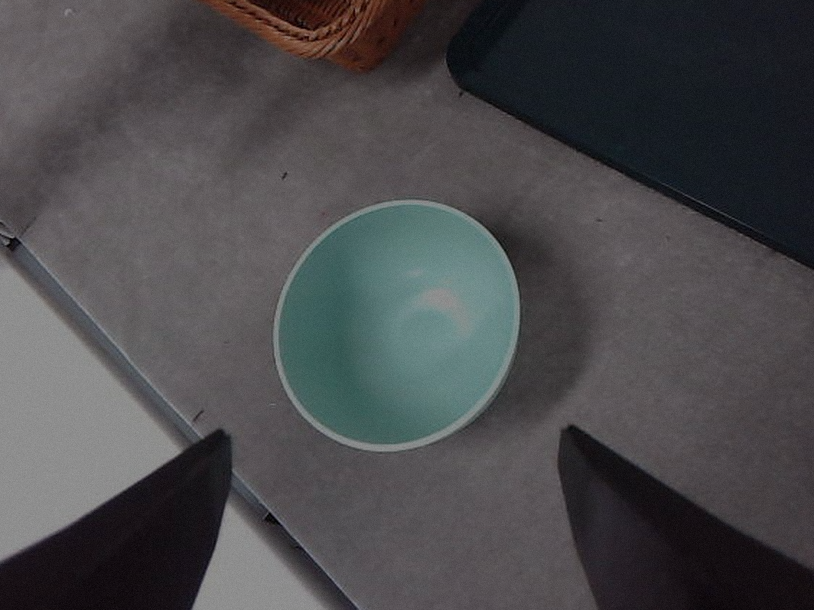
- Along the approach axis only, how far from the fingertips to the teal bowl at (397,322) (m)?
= 0.217
